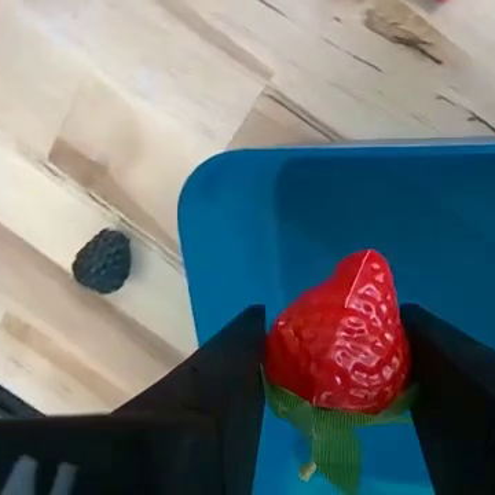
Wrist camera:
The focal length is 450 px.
Q1. From where the camera stands, is the strawberry at 338,334 or the blackberry at 102,259 closer?
A1. The strawberry

Q2. Grasp planning: width of the blackberry at 102,259?
A2. 2.8 centimetres

